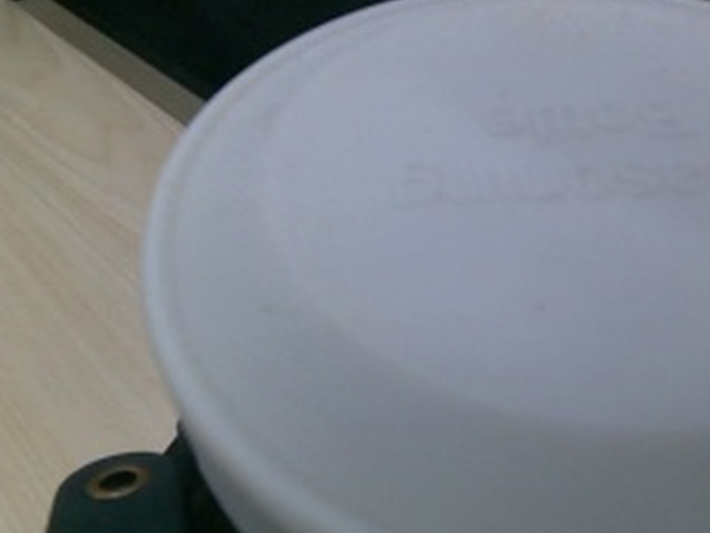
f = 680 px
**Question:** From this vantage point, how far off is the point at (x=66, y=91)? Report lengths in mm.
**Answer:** I'd estimate 342 mm.

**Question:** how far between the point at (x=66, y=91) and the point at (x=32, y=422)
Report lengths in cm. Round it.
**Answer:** 18 cm or so.

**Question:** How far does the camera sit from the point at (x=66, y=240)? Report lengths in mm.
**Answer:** Close to 272 mm.

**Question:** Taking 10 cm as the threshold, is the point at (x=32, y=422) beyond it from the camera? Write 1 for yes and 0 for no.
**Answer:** 1

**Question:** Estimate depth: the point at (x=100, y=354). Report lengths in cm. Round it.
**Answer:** Its depth is about 23 cm.

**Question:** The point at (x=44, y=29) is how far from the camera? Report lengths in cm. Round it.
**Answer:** 39 cm.

